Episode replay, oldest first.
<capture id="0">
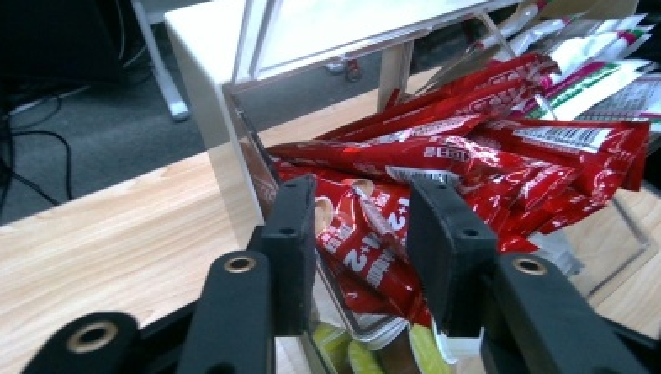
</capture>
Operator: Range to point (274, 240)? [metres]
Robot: Somewhere near 0.075 metres.
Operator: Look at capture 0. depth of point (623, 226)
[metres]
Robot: Approximately 0.288 metres.
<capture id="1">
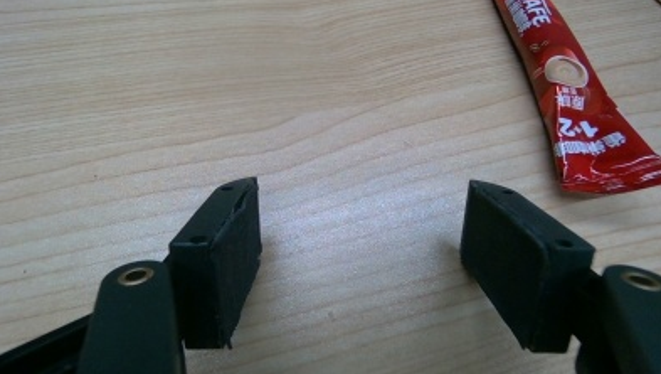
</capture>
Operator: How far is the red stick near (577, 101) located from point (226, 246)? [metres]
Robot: 0.125 metres or so.
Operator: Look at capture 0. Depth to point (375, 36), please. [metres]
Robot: It's roughly 0.133 metres from the lens.
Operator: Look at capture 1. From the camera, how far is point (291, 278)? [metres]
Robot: Somewhere near 0.107 metres.
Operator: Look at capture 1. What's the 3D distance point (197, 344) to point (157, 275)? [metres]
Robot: Close to 0.016 metres.
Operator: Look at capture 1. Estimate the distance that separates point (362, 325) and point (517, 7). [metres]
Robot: It's about 0.143 metres.
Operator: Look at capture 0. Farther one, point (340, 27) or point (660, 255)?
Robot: Point (660, 255).
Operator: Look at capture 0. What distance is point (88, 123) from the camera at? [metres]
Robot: I'd estimate 1.484 metres.
